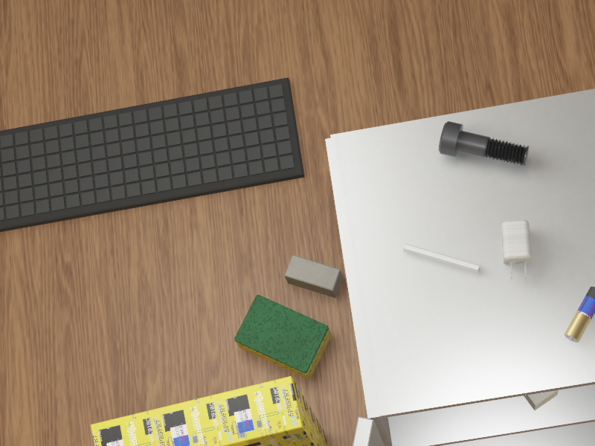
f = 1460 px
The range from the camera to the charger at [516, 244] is 1.30 m.
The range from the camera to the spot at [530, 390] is 1.28 m.
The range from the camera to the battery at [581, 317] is 1.28 m.
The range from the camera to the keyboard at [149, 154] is 1.79 m.
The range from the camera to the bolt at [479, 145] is 1.33 m.
